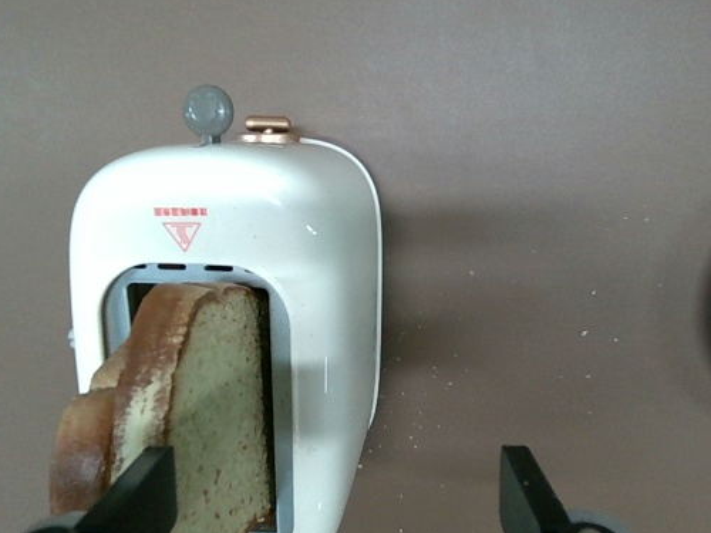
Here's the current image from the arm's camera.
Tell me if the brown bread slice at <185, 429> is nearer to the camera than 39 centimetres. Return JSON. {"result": true}
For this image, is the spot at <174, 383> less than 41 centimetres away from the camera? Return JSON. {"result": true}
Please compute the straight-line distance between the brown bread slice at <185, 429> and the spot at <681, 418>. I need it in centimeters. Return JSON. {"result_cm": 36.3}
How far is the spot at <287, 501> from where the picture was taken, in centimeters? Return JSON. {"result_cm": 26.4}
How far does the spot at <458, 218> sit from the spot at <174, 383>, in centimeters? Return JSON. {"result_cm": 25.4}
